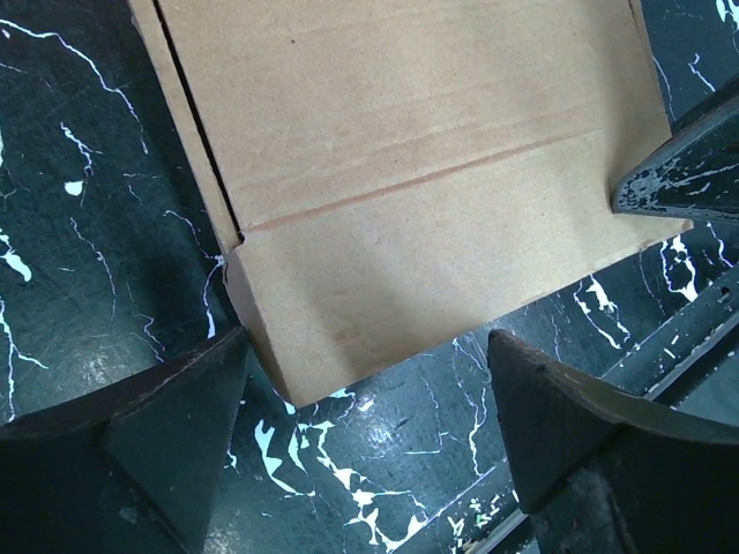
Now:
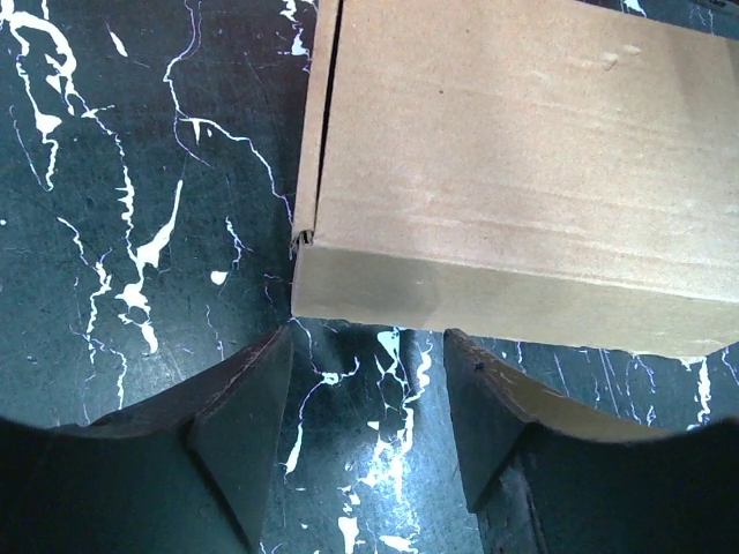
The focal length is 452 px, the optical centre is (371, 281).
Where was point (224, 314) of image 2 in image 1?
[94, 224]
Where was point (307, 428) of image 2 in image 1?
[216, 312]
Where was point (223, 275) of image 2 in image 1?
[78, 184]
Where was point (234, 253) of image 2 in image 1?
[83, 159]
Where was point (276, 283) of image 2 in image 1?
[139, 180]
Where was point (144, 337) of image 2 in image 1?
[12, 267]
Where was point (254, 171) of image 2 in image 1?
[75, 68]
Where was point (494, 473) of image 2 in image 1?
on the gripper
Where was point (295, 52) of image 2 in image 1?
out of view
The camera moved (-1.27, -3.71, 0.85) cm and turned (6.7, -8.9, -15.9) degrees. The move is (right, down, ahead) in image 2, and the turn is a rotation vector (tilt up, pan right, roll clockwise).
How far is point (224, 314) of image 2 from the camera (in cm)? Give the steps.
Match in image 1: (94, 224)
Lens distortion: small
Corrected for the turn = (94, 224) rotated by (-6.7, 8.9, 15.9) degrees = (202, 221)
Disparity in y = 221 - 314 = -93 px
Pixels from centre = 221 - 281 = -60 px
Depth = (focal length * move down - pixels from centre * move ahead) / disparity = (452 * (-3.71) - (-60) * 0.85) / (-93) = (-1676.92 - (-51)) / (-93) = -1625.92 / (-93) = 17.5 cm
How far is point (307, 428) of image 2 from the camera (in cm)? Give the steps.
Match in image 1: (216, 312)
Lens distortion: small
Corrected for the turn = (216, 312) rotated by (-6.7, 8.9, 15.9) degrees = (280, 330)
Disparity in y = 330 - 428 = -98 px
Pixels from centre = 330 - 281 = 49 px
Depth = (focal length * move down - pixels from centre * move ahead) / disparity = (452 * (-3.71) - 49 * 0.85) / (-98) = (-1676.92 - 41.65) / (-98) = -1718.57 / (-98) = 17.5 cm
